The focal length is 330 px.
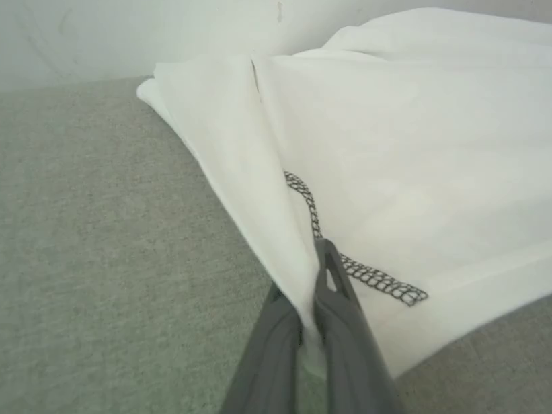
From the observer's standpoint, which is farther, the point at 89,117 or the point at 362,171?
the point at 89,117

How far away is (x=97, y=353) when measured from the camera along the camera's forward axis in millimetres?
129

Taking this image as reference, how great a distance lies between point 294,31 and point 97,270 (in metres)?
0.38

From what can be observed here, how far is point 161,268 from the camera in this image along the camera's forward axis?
152 millimetres

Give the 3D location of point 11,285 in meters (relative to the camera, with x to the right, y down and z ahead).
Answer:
(-0.109, 0.032, 0.150)

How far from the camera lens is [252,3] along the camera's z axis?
38.9cm

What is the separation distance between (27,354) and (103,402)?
36 millimetres

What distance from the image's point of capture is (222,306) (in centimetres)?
13.9

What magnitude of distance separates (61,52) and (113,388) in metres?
0.40

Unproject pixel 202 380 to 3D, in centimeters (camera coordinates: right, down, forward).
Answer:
(-2.6, 6.1, 12.1)

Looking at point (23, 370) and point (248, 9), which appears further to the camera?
point (248, 9)

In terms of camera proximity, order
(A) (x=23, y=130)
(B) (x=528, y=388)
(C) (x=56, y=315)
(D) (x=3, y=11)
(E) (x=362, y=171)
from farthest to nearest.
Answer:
1. (D) (x=3, y=11)
2. (A) (x=23, y=130)
3. (E) (x=362, y=171)
4. (C) (x=56, y=315)
5. (B) (x=528, y=388)

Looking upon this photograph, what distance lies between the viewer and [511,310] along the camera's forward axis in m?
0.13

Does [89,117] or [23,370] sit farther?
[89,117]

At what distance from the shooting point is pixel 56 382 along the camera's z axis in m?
0.12

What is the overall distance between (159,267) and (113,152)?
9.5cm

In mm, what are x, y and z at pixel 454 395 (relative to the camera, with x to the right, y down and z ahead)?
(65, 69, 114)

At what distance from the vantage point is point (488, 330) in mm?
127

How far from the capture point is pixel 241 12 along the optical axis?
0.40 m

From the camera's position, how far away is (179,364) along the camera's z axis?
125 mm

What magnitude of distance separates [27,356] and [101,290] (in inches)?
1.25

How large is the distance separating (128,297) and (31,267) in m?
0.05

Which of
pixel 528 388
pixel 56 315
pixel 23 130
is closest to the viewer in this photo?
pixel 528 388
